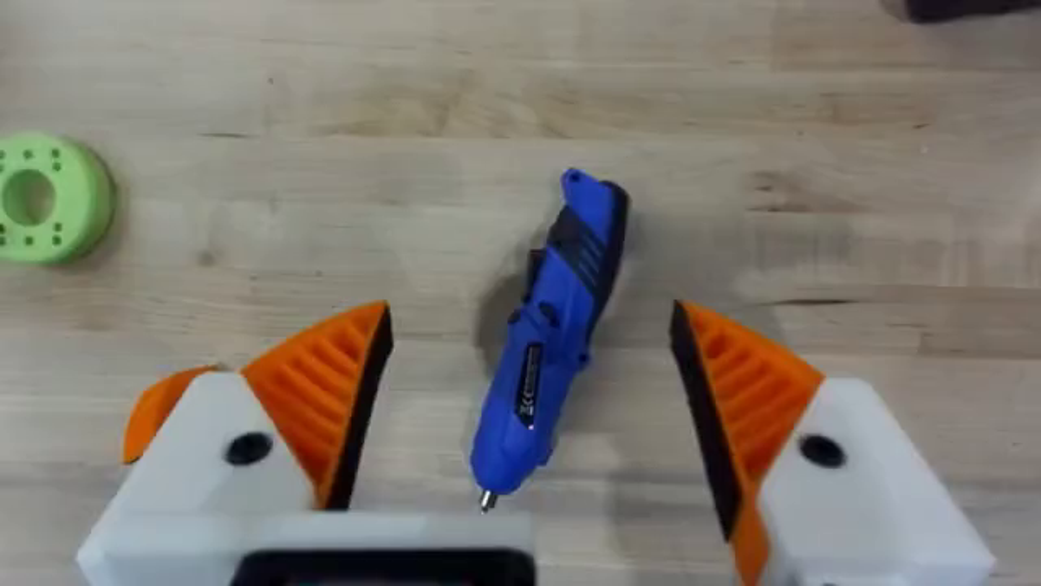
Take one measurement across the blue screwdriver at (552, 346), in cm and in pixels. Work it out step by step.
Physical size ≈ 5.2 cm
Endpoints: (508, 331), (586, 359)
Size in the image = sqrt((586 - 508)^2 + (359 - 331)^2) = 83 px
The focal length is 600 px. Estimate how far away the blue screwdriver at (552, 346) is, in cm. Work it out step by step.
Depth = focal length * physical size / size in the image = 600 * 5.2 / 83 = 37.6 cm
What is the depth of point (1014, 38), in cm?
38.1
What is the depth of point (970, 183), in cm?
38.3
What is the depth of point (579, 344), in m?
0.363
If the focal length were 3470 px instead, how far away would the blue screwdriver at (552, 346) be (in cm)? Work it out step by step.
Depth = focal length * physical size / size in the image = 3470 * 5.2 / 83 = 217.4 cm
